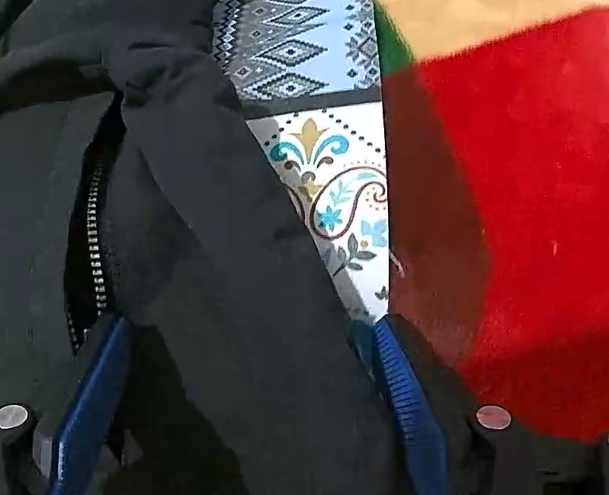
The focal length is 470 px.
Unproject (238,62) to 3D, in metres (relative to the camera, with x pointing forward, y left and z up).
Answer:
(0.156, 0.023, 0.065)

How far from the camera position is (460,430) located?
0.245 feet

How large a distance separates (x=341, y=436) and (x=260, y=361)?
0.084ft

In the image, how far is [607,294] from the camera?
4.16 inches

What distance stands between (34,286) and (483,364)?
12.3cm

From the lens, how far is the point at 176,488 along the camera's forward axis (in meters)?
0.10

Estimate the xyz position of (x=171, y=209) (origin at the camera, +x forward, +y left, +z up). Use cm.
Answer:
(12.1, 3.5, 1.0)

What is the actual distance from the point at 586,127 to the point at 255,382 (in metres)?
0.12

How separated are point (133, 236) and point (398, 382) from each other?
0.08 metres

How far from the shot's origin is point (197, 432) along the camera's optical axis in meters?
0.10

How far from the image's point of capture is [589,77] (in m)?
0.12

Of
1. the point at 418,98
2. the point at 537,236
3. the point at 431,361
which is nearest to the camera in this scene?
the point at 431,361

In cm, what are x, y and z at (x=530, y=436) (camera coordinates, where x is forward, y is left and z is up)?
(7.1, -4.0, -3.4)

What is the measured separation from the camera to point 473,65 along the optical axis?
0.443 ft

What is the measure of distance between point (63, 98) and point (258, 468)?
0.13 metres

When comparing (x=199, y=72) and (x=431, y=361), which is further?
(x=199, y=72)

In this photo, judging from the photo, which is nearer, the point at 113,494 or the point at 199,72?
the point at 113,494

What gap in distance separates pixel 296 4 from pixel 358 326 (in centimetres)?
12.3

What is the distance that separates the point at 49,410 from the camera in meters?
0.07

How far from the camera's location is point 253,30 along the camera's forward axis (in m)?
0.16

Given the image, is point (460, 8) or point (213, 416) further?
point (460, 8)

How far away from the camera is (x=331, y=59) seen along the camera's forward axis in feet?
0.48

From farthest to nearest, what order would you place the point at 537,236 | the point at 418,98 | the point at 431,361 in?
1. the point at 418,98
2. the point at 537,236
3. the point at 431,361
